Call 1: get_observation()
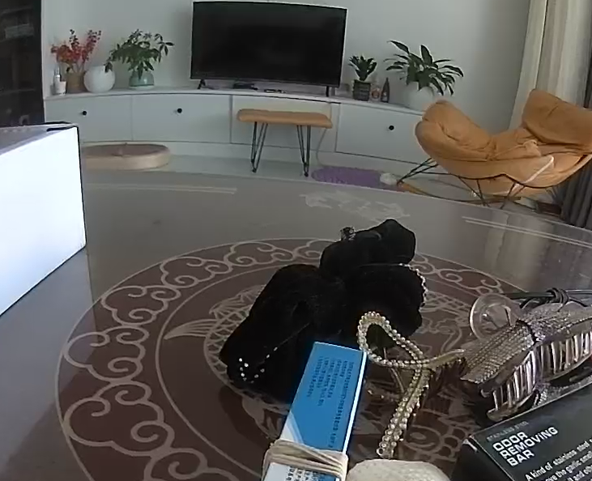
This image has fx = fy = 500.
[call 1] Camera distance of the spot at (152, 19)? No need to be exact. 2.8 meters
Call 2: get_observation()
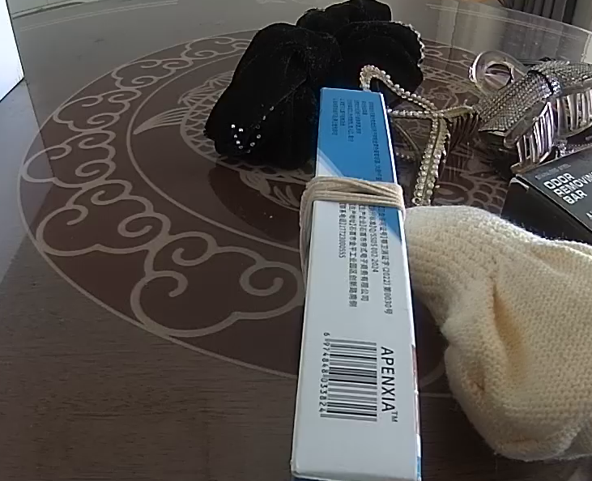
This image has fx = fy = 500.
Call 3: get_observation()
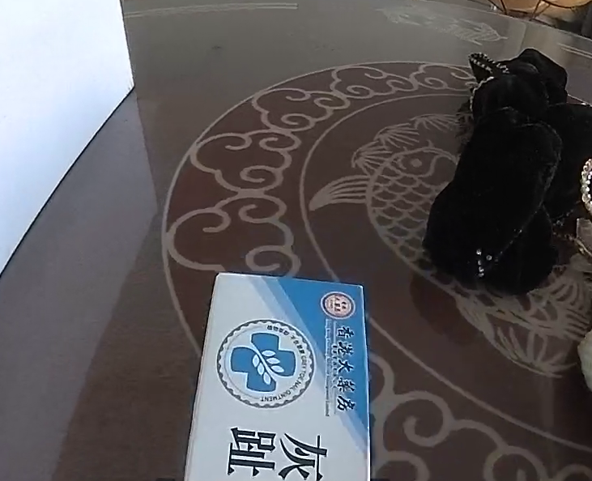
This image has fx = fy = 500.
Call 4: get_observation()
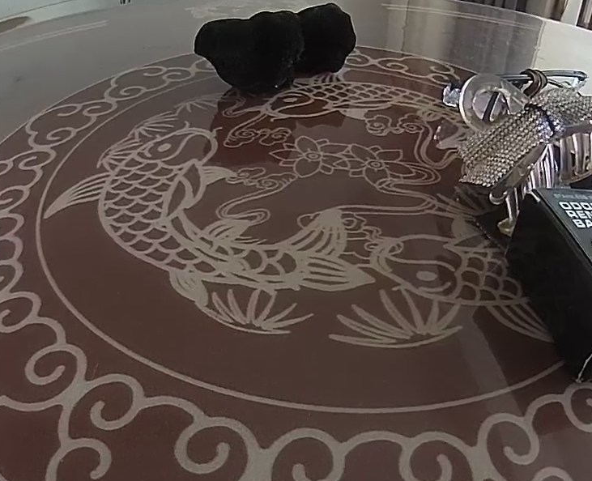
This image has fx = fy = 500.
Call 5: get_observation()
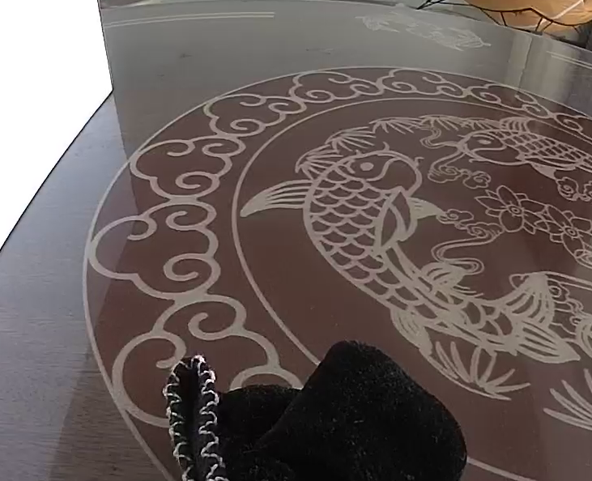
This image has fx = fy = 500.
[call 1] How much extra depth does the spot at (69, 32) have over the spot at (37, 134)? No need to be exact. 2.4 meters
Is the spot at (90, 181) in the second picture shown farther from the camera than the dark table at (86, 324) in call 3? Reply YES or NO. YES
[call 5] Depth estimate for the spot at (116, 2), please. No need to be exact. 2.3 meters
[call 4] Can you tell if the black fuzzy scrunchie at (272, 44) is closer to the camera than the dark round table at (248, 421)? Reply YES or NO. NO
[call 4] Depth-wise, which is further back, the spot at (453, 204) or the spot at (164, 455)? the spot at (453, 204)
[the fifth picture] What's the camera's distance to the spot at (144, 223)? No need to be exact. 0.2 meters
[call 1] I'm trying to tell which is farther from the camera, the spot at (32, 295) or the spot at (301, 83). the spot at (301, 83)
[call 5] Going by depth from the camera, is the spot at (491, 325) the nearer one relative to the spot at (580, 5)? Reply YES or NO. YES
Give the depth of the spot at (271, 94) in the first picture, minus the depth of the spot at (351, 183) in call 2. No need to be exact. 2.7 meters
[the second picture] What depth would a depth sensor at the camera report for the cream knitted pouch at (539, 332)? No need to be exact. 0.1 meters
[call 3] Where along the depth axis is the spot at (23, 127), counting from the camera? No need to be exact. 0.2 meters
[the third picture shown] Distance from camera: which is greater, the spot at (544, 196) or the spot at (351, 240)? the spot at (351, 240)
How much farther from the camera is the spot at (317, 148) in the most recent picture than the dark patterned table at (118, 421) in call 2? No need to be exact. 0.1 meters
